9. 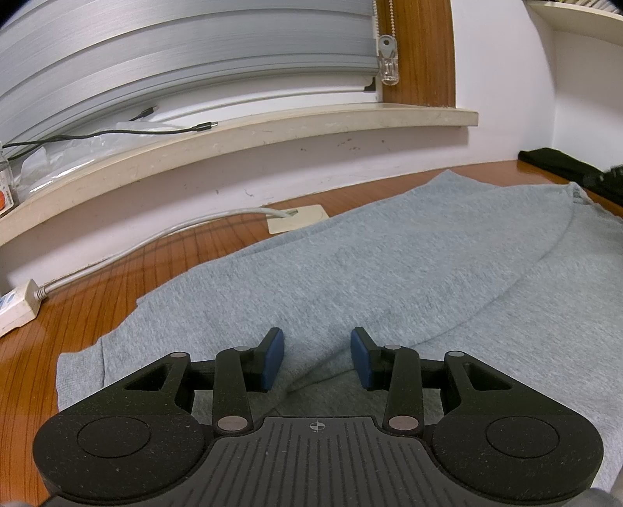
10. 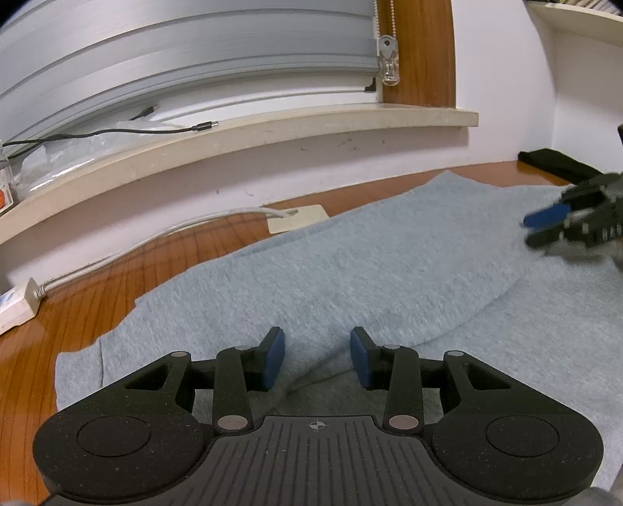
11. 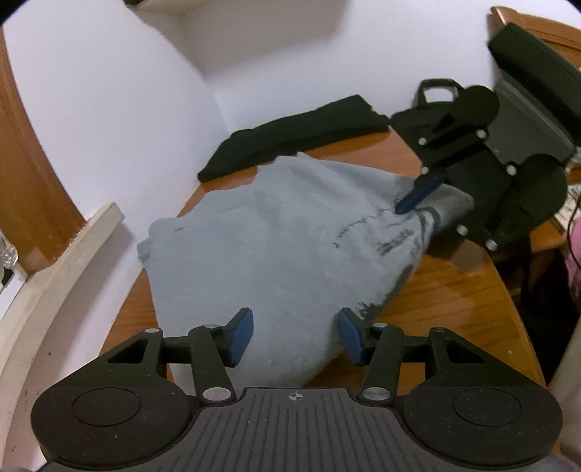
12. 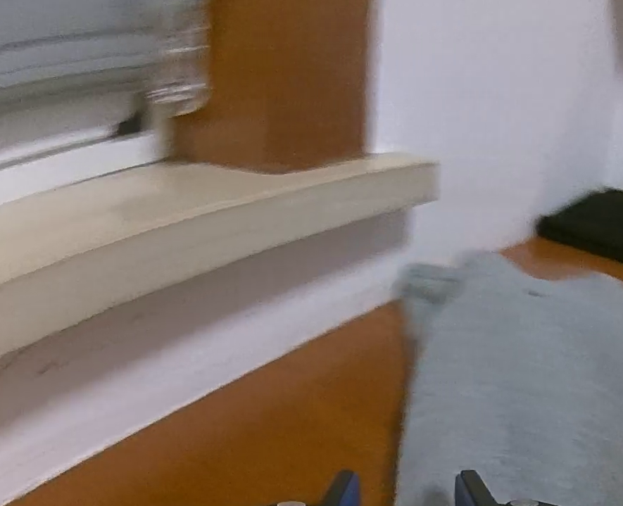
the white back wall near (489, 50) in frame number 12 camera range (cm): 40.9
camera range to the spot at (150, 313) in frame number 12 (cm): 25.5
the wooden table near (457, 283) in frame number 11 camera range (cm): 20.0
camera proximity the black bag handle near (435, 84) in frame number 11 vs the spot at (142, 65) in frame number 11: spot at (142, 65) in frame number 11
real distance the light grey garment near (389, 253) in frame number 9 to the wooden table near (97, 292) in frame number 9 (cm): 28.5
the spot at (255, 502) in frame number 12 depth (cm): 21.1
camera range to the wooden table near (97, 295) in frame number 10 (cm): 23.1
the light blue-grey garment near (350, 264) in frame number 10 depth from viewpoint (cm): 22.5
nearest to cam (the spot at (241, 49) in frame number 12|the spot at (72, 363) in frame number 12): spot at (72, 363) in frame number 12
